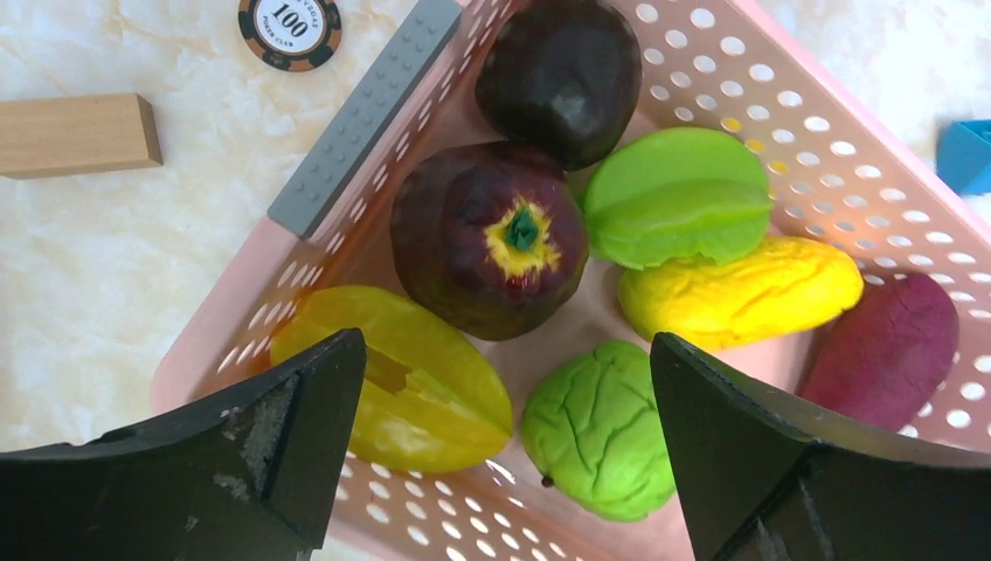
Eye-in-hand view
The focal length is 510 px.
Which direction, left or right, aligns the end effector with the grey handle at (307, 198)?

left

Determine whether the poker chip is positioned to the right of the gripper in the frame. True or false?

false

I want to know the distance between the gripper fingertips and the pink basket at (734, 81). [cm]

13.5 centimetres, roughly.

How far forward of the tool tip is the wooden block, along the tool axis? [cm]

Approximately 7.4 centimetres.

Tell me if the wooden block is further right than the fingers. True or false?

false

Give the along-axis distance from the fingertip plane to the poker chip. [cm]

13.0 centimetres ahead.

